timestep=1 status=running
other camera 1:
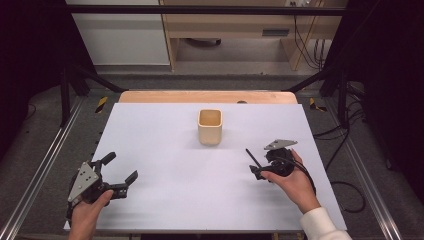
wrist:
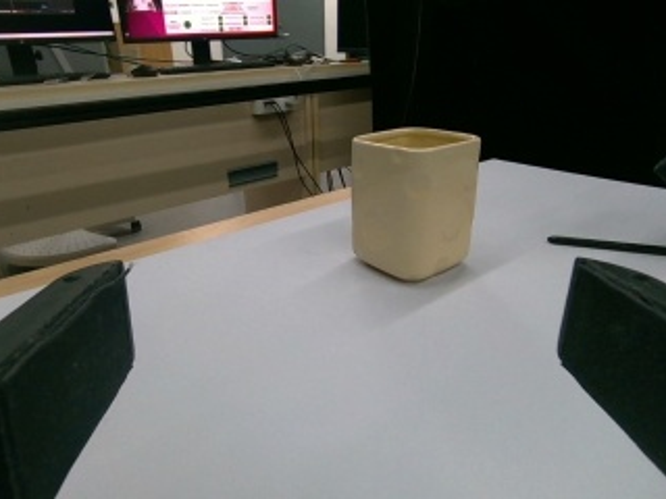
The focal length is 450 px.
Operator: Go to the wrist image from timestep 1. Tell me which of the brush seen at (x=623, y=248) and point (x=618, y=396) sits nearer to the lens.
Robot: point (x=618, y=396)
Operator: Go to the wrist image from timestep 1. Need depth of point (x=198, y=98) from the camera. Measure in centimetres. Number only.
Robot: 115.7
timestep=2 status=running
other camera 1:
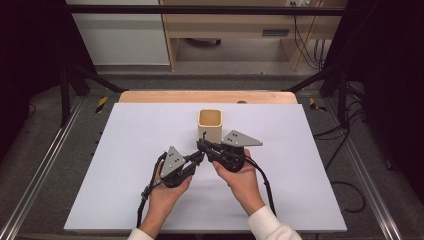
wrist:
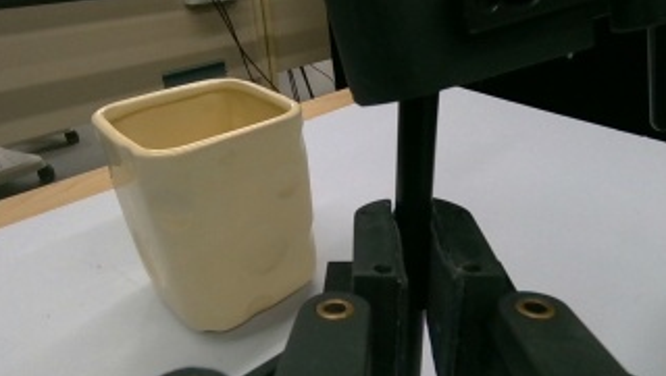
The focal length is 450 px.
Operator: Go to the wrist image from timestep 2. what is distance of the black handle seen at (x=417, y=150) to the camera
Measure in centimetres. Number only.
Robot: 8.3
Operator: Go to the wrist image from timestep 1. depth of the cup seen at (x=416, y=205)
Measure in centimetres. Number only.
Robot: 34.0
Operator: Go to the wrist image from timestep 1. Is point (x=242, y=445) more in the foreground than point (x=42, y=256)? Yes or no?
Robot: Yes
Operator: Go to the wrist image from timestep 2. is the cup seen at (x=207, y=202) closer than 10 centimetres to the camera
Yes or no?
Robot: No
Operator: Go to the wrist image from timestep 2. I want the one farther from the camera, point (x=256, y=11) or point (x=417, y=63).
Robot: point (x=256, y=11)
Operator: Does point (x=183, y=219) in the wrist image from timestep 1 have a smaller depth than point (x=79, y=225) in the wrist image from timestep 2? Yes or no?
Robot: No
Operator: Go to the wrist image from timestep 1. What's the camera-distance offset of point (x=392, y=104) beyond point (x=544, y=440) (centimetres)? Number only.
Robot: 124.9
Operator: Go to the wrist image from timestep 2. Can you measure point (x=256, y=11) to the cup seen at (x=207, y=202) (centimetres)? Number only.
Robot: 143.8
